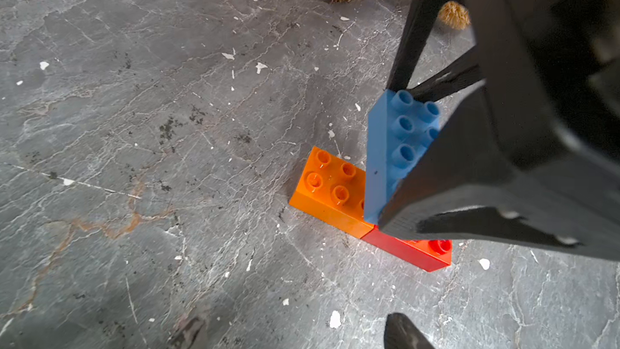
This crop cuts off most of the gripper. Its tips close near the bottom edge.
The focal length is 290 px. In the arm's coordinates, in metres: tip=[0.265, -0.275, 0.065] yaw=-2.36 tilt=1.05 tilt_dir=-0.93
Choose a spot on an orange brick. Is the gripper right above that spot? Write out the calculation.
Orange brick: pixel (330, 194)
Where the gripper would land: (273, 348)
Error right in the image ~ 0.026 m
Error up in the image ~ 0.070 m
Image right, in the arm's axes = (cos(yaw), sin(yaw)) = (cos(-2.36), sin(-2.36)) = (-0.710, -0.704)
Image up, in the arm's axes = (-sin(yaw), cos(yaw)) = (0.704, -0.710)
Move = error right * image right + error up * image up = 0.026 * (-0.710, -0.704) + 0.070 * (0.704, -0.710) = (0.031, -0.068) m
Target = tip + move = (0.265, -0.275) + (0.031, -0.068) = (0.296, -0.343) m
Distance to move = sqrt(0.031**2 + (-0.068)**2) = 0.075 m
Lined up (within 0.02 m)? 0.075 >= 0.02, so no
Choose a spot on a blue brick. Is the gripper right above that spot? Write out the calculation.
Blue brick: pixel (401, 119)
Where the gripper would land: (273, 348)
Error right in the image ~ 0.048 m
Error up in the image ~ 0.088 m
Image right, in the arm's axes = (cos(yaw), sin(yaw)) = (cos(-2.36), sin(-2.36)) = (-0.710, -0.704)
Image up, in the arm's axes = (-sin(yaw), cos(yaw)) = (0.704, -0.710)
Move = error right * image right + error up * image up = 0.048 * (-0.710, -0.704) + 0.088 * (0.704, -0.710) = (0.028, -0.096) m
Target = tip + move = (0.265, -0.275) + (0.028, -0.096) = (0.293, -0.371) m
Distance to move = sqrt(0.028**2 + (-0.096)**2) = 0.100 m
Lined up (within 0.02 m)? 0.100 >= 0.02, so no
